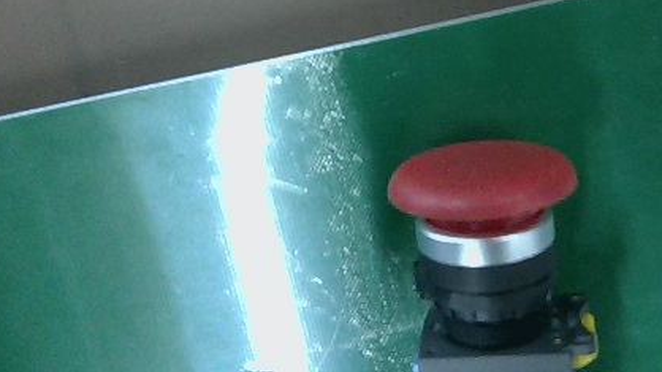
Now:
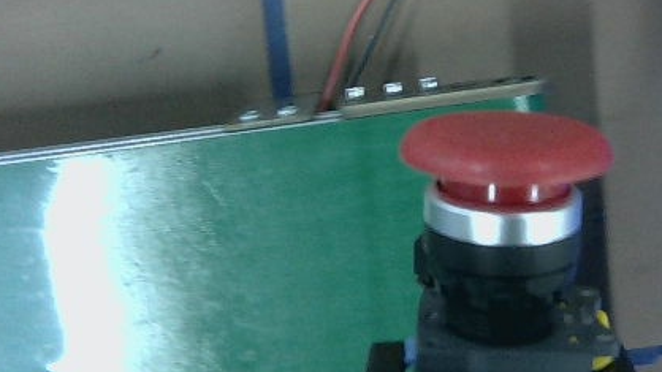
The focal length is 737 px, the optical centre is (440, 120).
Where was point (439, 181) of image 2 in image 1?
moved
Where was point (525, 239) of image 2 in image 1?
moved
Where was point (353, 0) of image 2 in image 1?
out of view
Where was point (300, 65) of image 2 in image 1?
out of view
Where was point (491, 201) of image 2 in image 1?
moved
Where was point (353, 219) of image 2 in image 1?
out of view
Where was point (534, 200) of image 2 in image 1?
moved
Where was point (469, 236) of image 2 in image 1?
moved
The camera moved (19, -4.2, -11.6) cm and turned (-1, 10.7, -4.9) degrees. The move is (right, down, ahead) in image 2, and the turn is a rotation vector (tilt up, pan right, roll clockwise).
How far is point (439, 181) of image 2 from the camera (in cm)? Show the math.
Same point in image 1: it moved, so can't triangulate
Depth by eye ≈ 14.4 cm
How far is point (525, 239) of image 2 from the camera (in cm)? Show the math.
Same point in image 1: it moved, so can't triangulate
Depth by eye ≈ 13.3 cm
